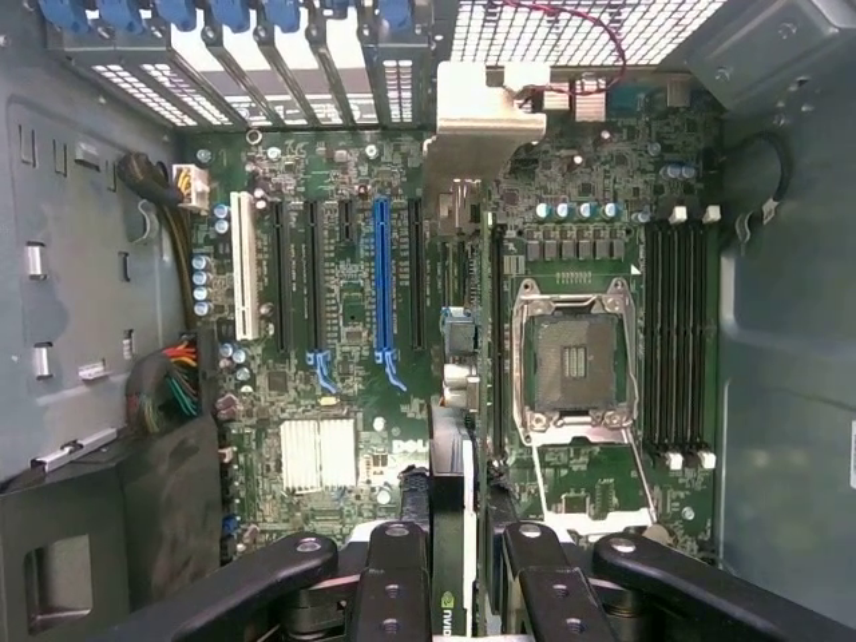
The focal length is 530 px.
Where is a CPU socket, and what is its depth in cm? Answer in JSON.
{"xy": [571, 340], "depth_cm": 32.3}
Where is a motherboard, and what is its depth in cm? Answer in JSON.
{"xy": [355, 314], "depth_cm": 32.1}
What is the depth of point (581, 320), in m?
0.322
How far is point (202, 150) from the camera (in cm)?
31.2
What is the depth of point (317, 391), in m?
0.323
